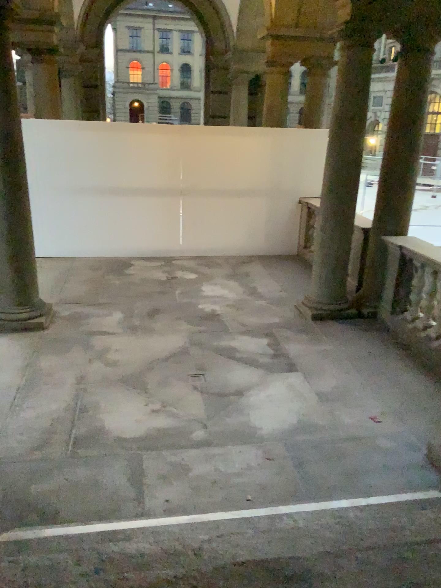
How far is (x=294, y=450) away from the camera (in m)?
3.43

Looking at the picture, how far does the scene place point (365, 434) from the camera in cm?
363

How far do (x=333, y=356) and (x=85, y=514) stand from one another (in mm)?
2870

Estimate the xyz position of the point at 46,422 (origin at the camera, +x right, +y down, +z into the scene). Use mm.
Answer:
(-1290, 1004, 3621)

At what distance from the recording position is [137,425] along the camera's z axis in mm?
3650

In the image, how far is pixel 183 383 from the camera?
427 centimetres

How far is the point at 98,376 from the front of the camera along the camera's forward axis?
430 centimetres

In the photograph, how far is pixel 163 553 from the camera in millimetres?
2238

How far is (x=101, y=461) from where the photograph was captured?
323cm

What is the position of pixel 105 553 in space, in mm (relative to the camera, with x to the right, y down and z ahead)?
(-524, 1223, 2240)

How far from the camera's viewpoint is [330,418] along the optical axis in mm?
3826

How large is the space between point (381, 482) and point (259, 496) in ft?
2.64

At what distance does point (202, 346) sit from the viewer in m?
4.97

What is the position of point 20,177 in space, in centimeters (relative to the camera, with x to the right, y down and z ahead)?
(-200, -111, 491)

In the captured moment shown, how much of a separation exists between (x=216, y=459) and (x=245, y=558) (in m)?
1.18

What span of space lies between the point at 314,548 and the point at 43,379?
2840 millimetres

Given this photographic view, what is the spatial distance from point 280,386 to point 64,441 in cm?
185
